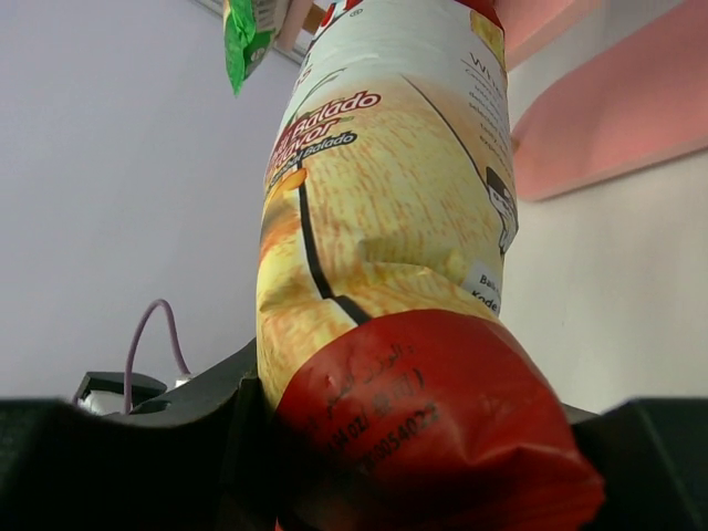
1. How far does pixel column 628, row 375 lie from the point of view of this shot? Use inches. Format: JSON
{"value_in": 13.7}
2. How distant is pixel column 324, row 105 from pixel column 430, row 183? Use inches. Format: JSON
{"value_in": 1.7}
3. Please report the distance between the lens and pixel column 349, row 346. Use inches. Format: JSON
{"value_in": 2.8}
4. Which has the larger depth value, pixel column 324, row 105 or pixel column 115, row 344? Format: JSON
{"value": "pixel column 115, row 344"}
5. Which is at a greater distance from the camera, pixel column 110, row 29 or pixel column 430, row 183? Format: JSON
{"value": "pixel column 110, row 29"}
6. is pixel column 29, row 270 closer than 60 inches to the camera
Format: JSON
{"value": true}
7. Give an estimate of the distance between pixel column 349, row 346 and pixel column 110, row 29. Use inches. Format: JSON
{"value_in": 39.4}
